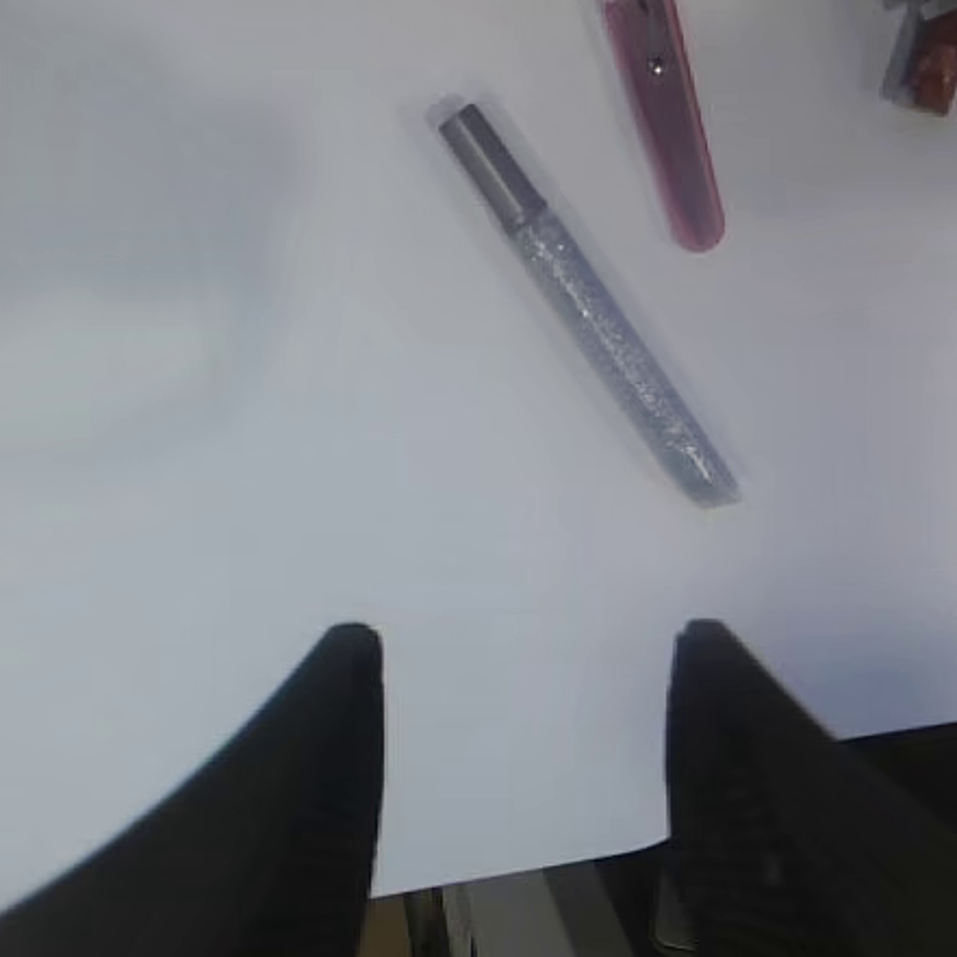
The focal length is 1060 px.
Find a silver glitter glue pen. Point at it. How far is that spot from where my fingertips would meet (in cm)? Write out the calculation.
Where the fingertips would meet: at (529, 697), depth: about 12.0 cm
Silver glitter glue pen: at (547, 250), depth: about 28.1 cm
Forward = object depth - fingertip depth = 28.1 - 12.0 = 16.1 cm
Right of the fingertips: about 0.8 cm
Down from the fingertips: about -7.5 cm
Total distance = sqrt(forward^2 + right^2 + down^2) = sqrt(16.1^2 + 0.8^2 + (-7.5)^2) = 17.8 cm
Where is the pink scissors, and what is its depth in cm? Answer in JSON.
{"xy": [654, 87], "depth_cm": 28.4}
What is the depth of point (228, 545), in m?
0.290
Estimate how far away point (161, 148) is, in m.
0.271
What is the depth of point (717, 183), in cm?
29.4
